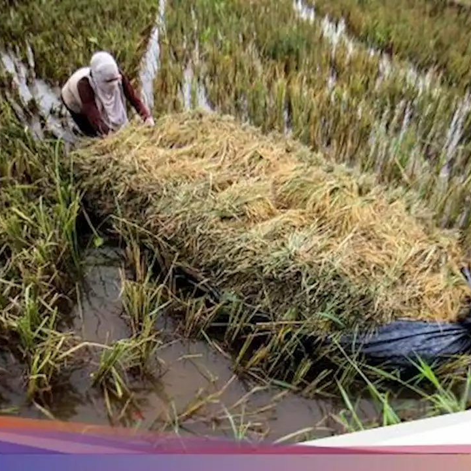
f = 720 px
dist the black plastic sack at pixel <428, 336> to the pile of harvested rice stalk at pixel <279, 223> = 1.15 m.
